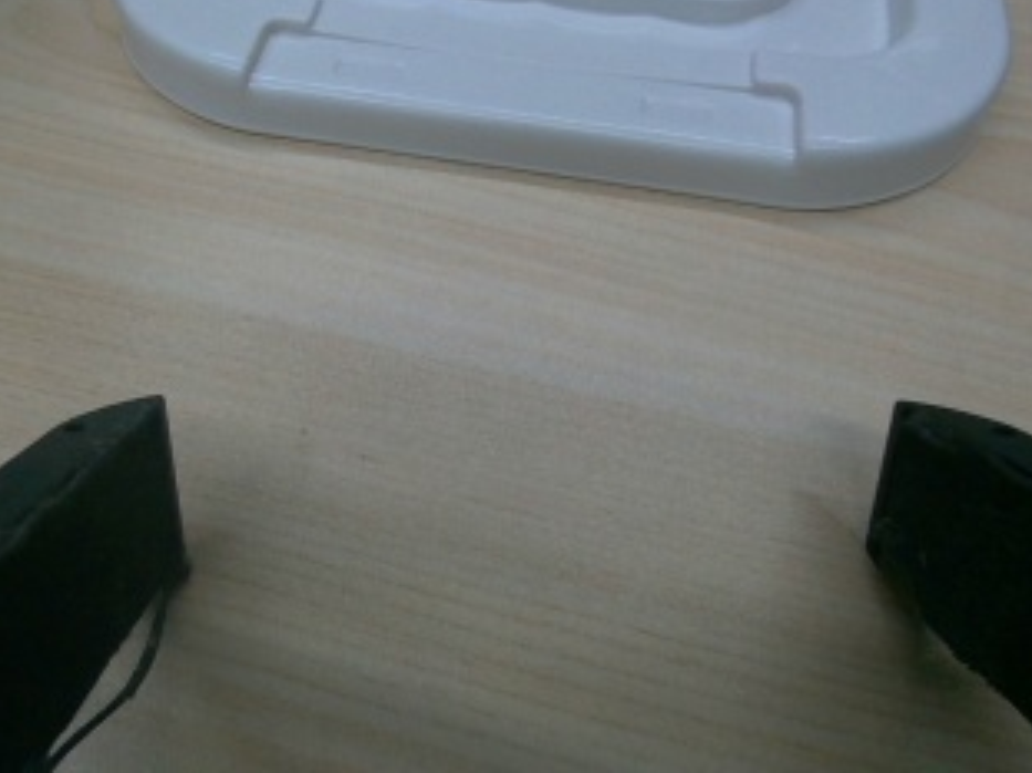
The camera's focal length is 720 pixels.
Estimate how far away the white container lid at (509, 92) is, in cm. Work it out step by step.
Real span ≈ 14.7 cm
Endpoints: (160, 92), (997, 92)
Span in pixels = 997 - 160 = 837 px
Depth = focal length × real span / span in pixels = 720 × 14.7 / 837 = 12.6 cm
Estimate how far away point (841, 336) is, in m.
0.112
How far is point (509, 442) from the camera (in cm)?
10.4
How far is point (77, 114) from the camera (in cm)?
13.5
